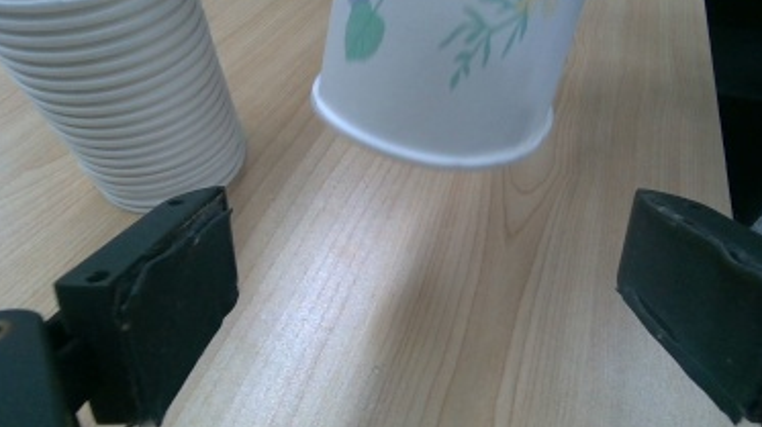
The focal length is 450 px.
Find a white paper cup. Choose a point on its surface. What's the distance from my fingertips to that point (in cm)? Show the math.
Where the fingertips would meet: at (438, 244), depth ≈ 11.4 cm
White paper cup: at (450, 39), depth ≈ 9.4 cm
Forward = object depth − fingertip depth = 9.4 − 11.4 = -2.0 cm
Right of the fingertips ≈ 0.1 cm
Down from the fingertips ≈ -4.5 cm
Total distance = √(forward² + right² + down²) = √((-2.0)² + 0.1² + (-4.5)²) = 4.9 cm
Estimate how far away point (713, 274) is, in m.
0.071
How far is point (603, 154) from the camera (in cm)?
23.9
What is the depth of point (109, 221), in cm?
20.2
